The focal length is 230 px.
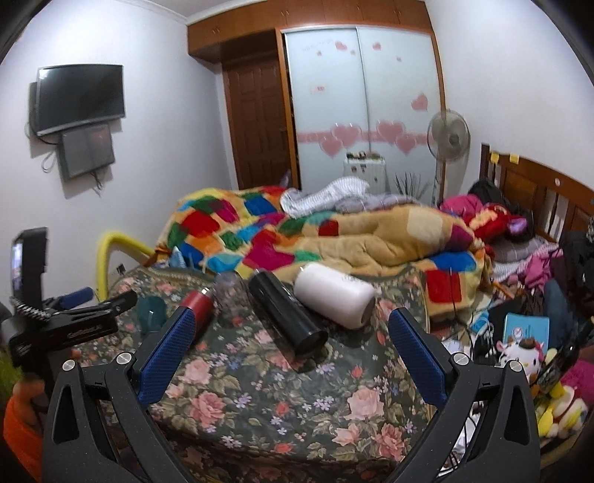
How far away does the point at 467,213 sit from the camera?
967 millimetres

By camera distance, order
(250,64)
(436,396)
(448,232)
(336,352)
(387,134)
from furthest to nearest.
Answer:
(250,64), (387,134), (448,232), (336,352), (436,396)

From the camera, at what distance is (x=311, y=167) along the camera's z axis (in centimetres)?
218.2

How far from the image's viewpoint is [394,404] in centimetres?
24.6

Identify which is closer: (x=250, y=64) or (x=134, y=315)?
(x=134, y=315)

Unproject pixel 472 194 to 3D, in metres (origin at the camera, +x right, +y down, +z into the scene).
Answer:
(1.139, -0.321, 1.063)

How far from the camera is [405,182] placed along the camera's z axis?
6.539 feet

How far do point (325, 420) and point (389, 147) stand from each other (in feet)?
7.29

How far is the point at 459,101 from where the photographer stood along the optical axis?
127.1cm

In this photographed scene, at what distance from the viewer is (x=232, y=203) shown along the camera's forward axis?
1.12 metres

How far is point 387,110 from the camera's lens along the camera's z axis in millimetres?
1740

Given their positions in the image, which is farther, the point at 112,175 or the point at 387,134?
the point at 387,134

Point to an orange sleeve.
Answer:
[20,435]

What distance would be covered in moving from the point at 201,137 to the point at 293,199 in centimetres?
178.0

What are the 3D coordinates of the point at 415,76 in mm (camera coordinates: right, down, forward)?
(1201, -1602, 1482)

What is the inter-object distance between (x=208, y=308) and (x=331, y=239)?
0.51m

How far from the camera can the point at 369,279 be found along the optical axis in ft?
1.92

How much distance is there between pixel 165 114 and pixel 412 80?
2.32m
